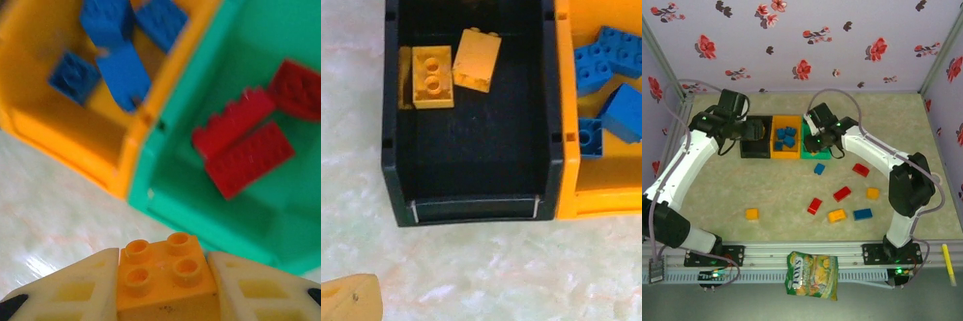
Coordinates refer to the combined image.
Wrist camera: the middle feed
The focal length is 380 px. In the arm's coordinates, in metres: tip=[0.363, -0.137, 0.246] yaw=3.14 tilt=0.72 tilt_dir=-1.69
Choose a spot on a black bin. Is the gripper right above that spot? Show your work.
Black bin: at (398, 94)
Where the gripper would land: (486, 242)
Gap right in the picture: about -0.064 m
Gap up in the picture: about 0.100 m
Picture right, in the arm's axes = (cos(yaw), sin(yaw)) = (cos(3.14), sin(3.14)) = (-1.000, 0.002)
Picture up, in the arm's axes = (-sin(yaw), cos(yaw)) = (-0.002, -1.000)
Move = gap right * picture right + gap up * picture up = -0.064 * (-1.000, 0.002) + 0.100 * (-0.002, -1.000) = (0.064, -0.100) m
Target = tip + move = (0.363, -0.137) + (0.064, -0.100) = (0.427, -0.237) m
Distance to move = sqrt(0.064^2 + (-0.100)^2) = 0.119 m
Lined up (within 0.02 m)? 0.119 >= 0.02, so no
